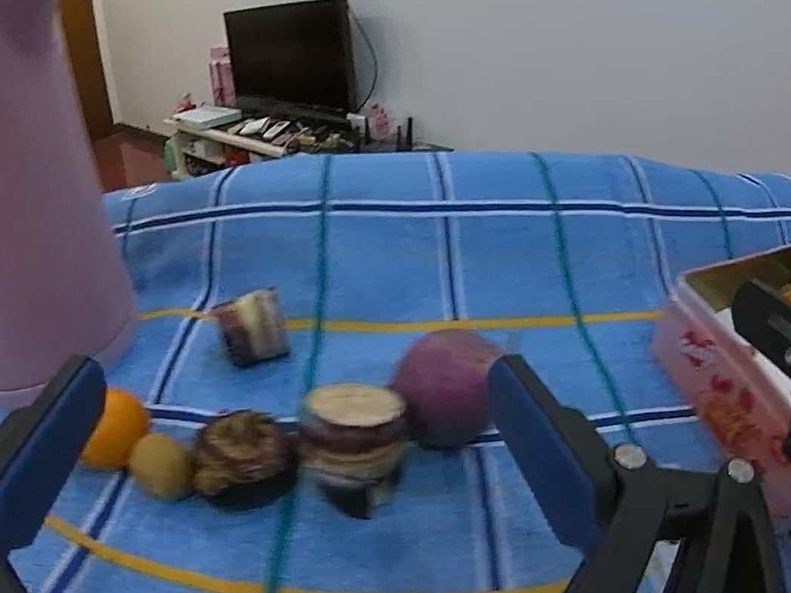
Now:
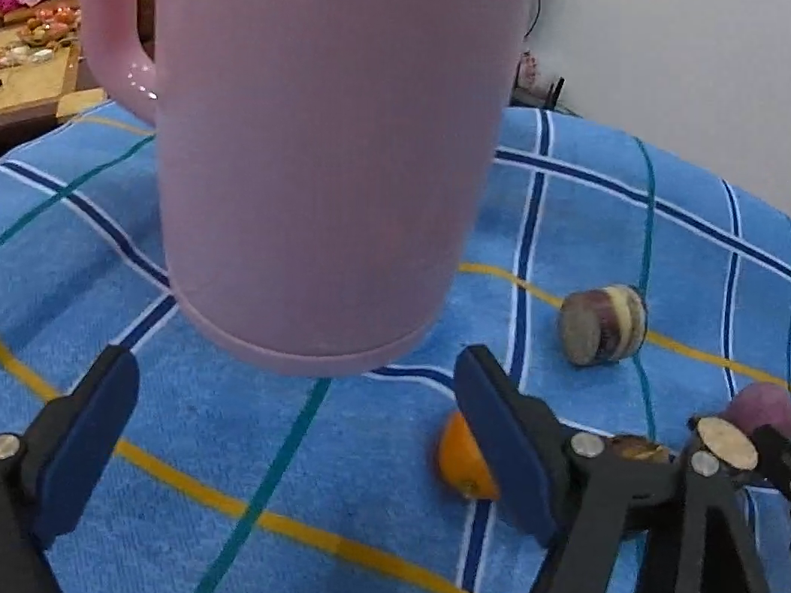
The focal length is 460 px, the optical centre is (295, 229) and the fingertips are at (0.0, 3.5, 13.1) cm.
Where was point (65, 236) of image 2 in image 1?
out of view
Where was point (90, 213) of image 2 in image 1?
out of view
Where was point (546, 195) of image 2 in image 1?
[220, 237]
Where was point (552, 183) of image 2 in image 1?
[225, 226]
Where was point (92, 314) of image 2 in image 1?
out of view
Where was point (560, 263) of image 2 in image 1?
[241, 287]
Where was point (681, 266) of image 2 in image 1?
[371, 251]
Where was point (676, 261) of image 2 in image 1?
[363, 248]
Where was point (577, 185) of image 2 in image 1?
[246, 220]
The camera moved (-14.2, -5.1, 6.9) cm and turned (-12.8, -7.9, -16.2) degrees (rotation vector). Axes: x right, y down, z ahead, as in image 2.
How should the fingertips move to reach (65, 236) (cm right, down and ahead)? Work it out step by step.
Same point in image 1: out of view, so can't triangulate
Depth by eye ≈ 19.3 cm
Right of the camera ≈ -10.6 cm
Down from the camera ≈ 0.3 cm
Offset = (right, down, depth) − fingertips = (-10.6, 0.3, 19.3) − (0.0, 3.5, 13.1) = (-10.6, -3.2, 6.2) cm
Between the fingers? no
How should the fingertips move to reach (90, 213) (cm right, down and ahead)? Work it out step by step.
Same point in image 1: out of view, so can't triangulate
Depth by eye ≈ 20.7 cm
Right of the camera ≈ -9.9 cm
Down from the camera ≈ -0.8 cm
Offset = (right, down, depth) − fingertips = (-9.9, -0.8, 20.7) − (0.0, 3.5, 13.1) = (-9.9, -4.3, 7.6) cm
Between the fingers? no
